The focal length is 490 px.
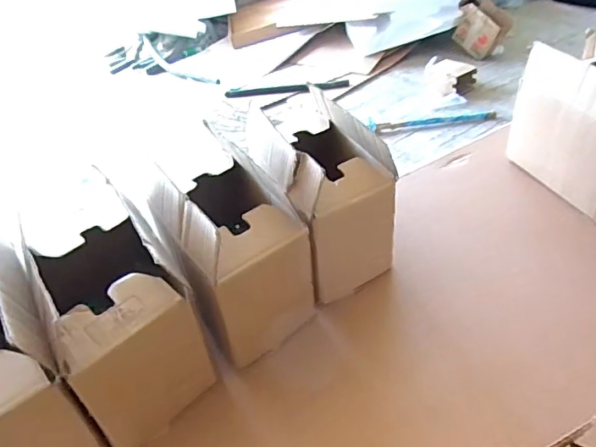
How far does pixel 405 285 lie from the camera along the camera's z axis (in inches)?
28.00

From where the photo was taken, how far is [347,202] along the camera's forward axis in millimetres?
609

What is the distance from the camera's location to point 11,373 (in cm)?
46.9

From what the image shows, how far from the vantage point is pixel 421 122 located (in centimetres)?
248.0

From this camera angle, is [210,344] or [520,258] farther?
[520,258]

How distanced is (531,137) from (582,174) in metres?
0.11

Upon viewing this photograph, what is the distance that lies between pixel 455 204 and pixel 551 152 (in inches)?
7.18

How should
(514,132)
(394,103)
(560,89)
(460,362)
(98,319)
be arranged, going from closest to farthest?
(98,319), (460,362), (560,89), (514,132), (394,103)

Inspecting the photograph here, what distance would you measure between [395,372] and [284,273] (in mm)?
201

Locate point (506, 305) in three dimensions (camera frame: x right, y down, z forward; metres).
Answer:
(0.288, 0.113, 0.659)

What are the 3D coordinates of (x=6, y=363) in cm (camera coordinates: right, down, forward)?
(-26.8, 12.9, 47.1)

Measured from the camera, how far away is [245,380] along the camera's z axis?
24.28 inches

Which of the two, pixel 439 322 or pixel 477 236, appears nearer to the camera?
pixel 439 322

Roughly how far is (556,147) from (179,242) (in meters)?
0.62

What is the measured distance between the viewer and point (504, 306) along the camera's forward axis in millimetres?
659

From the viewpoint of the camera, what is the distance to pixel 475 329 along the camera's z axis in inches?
25.74

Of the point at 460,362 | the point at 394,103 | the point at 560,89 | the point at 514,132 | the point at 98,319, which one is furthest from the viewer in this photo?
the point at 394,103

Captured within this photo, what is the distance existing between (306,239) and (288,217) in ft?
0.12

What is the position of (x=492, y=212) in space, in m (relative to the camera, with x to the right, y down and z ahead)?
(0.319, -0.017, 0.787)

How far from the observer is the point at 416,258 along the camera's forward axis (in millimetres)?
744

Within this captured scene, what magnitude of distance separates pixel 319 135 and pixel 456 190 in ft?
0.92

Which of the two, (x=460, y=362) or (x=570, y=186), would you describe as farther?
(x=570, y=186)

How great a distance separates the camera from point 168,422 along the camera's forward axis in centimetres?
57.5
